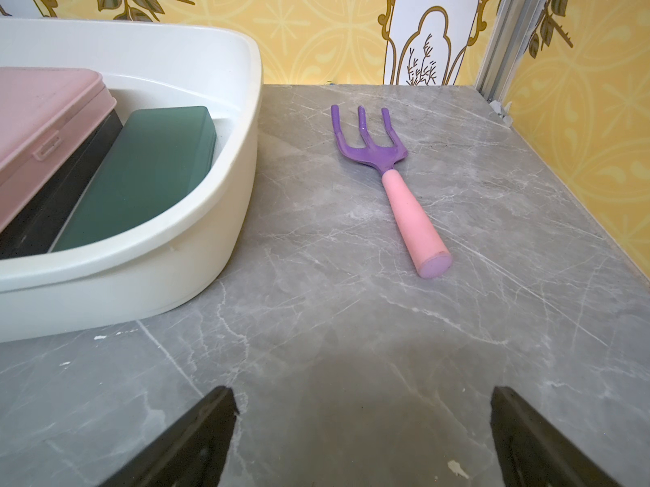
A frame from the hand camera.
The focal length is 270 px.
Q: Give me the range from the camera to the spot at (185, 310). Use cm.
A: Approximately 18.9 cm
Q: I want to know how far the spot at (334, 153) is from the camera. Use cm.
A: Approximately 29.8 cm
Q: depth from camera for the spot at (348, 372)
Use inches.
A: Approximately 6.4 in
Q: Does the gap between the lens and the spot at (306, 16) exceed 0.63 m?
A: No
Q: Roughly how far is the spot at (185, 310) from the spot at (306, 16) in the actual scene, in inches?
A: Approximately 15.2 in
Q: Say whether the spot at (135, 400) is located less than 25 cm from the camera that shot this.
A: Yes
